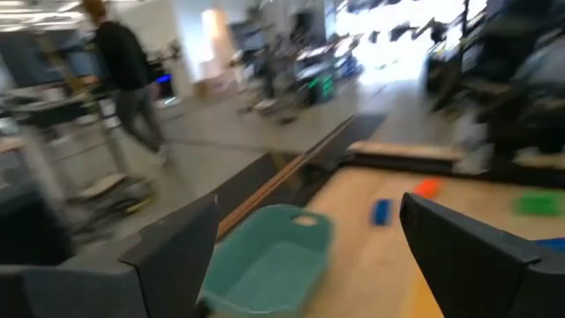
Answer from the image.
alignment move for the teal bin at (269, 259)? Left 0.038 m / down 0.275 m.
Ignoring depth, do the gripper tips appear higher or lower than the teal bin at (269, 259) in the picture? Higher.
